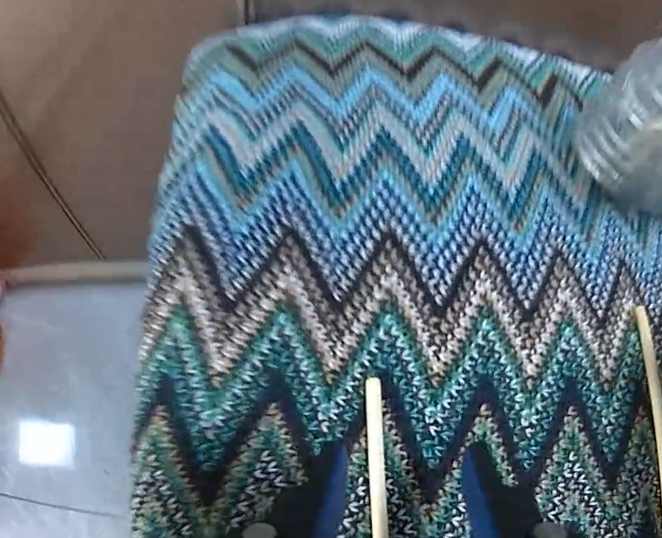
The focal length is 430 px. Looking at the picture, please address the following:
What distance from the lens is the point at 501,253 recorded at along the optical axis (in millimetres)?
181

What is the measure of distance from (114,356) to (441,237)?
24.26 inches

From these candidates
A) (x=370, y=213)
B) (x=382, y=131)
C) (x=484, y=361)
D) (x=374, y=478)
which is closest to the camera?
(x=374, y=478)

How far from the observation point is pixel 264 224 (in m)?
0.173

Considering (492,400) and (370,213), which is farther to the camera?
(370,213)

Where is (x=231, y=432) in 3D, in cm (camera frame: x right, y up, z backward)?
(-3.6, -5.5, -13.8)

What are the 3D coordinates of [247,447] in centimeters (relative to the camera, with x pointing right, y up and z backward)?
(-3.1, -6.1, -13.7)

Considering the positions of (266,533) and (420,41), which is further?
(420,41)

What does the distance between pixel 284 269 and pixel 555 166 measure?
161 mm

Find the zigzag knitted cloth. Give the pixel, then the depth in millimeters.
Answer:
(412, 208), 189 millimeters

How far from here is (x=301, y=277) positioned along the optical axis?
167mm

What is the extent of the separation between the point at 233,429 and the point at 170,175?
114 millimetres

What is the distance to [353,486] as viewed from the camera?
13.5 centimetres

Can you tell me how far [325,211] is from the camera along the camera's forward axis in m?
0.182

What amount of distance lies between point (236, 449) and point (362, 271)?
8.4 centimetres

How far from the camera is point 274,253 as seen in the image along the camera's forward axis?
0.553ft

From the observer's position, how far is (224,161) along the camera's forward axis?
0.602 feet

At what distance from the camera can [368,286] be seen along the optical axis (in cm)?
16.9
